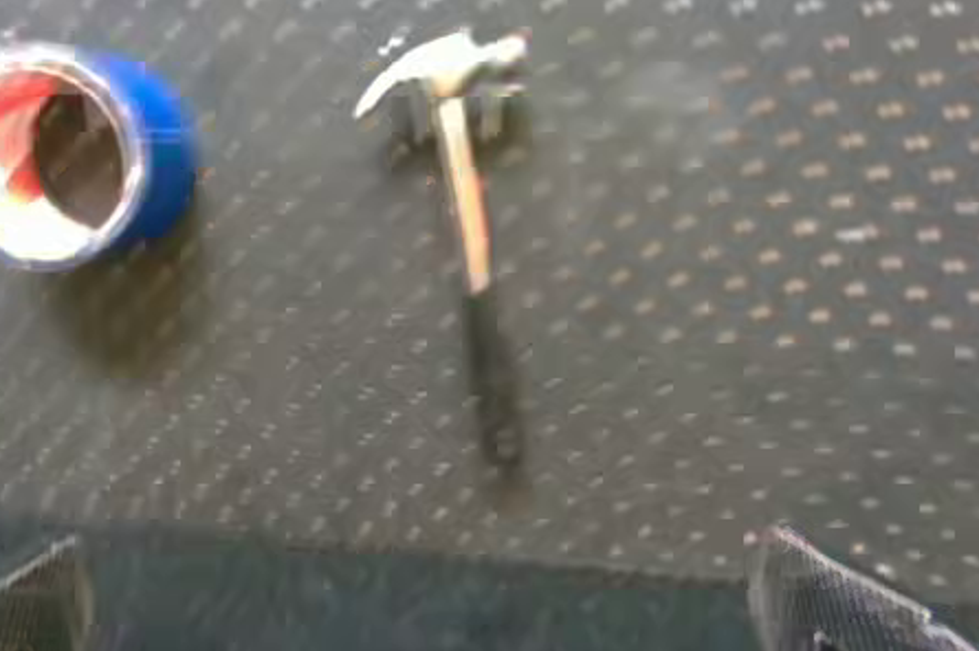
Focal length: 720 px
* **forward TCP travel left to the blue tape roll at pixel (64, 152):** 26.8 centimetres
* **fingertip-to-blue tape roll at pixel (64, 152) lateral offset:** 17.8 centimetres left
* **camera-to-hammer at pixel (460, 141) distance:** 31.5 centimetres
* **lateral correction for the hammer at pixel (460, 141):** right
